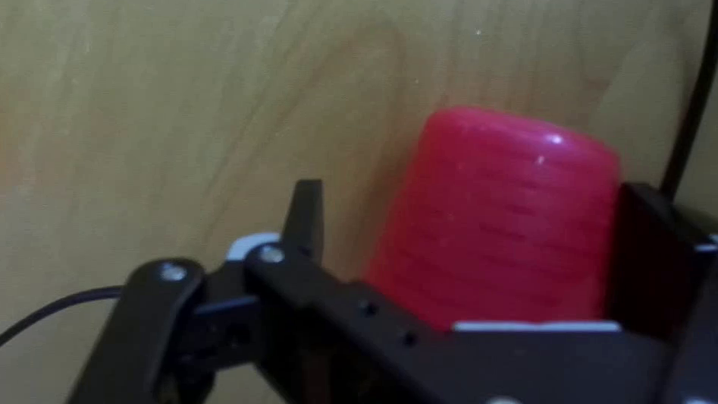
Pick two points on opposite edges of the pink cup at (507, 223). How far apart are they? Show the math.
Physical span ≈ 6.3 cm
Endpoints: (388, 210), (612, 236)
Span in pixels = √((612 − 388)² + (236 − 210)²) = 226 px
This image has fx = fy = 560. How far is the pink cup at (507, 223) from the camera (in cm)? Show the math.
Distance = focal length × physical span ÷ span in pixels = 560 × 6.3 ÷ 226 = 15.6 cm
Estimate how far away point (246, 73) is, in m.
0.196
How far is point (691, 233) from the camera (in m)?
0.128
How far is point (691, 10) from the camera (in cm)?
19.2
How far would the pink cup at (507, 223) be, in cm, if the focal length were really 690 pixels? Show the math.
Distance = focal length × physical span ÷ span in pixels = 690 × 6.3 ÷ 226 = 19.2 cm
